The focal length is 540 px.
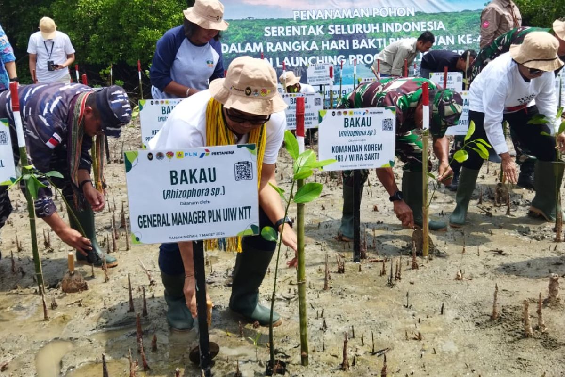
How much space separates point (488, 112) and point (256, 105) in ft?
9.51

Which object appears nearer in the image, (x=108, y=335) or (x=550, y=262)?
(x=108, y=335)

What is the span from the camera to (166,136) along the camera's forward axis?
261 cm

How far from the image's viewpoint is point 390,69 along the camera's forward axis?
28.1ft

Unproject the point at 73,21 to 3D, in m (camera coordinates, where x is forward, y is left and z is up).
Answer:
(14.21, 5.51, 4.39)

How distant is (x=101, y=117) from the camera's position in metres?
3.33

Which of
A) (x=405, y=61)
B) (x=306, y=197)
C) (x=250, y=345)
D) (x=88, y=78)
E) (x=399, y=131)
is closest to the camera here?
(x=306, y=197)

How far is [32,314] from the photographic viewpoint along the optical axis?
3449 millimetres

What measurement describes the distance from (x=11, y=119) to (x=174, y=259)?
1512 millimetres

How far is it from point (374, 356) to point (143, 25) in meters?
12.3

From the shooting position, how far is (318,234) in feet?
15.9

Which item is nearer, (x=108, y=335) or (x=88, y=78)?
(x=108, y=335)

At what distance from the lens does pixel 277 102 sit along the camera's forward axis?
242 cm

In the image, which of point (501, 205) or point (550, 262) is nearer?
point (550, 262)

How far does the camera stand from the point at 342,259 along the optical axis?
4.22 metres

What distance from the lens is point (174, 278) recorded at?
3.05 metres

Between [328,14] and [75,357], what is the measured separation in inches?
530

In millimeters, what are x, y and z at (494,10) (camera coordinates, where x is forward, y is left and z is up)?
(6668, -2619, 2199)

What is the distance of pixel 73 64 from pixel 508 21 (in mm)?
11797

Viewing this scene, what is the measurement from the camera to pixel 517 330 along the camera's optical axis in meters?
3.04

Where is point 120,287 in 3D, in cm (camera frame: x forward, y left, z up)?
(382, 115, -70)

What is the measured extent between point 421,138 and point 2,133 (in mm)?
3032

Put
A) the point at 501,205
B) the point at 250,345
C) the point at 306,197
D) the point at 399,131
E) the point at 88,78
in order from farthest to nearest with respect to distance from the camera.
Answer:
the point at 88,78 > the point at 501,205 > the point at 399,131 > the point at 250,345 > the point at 306,197
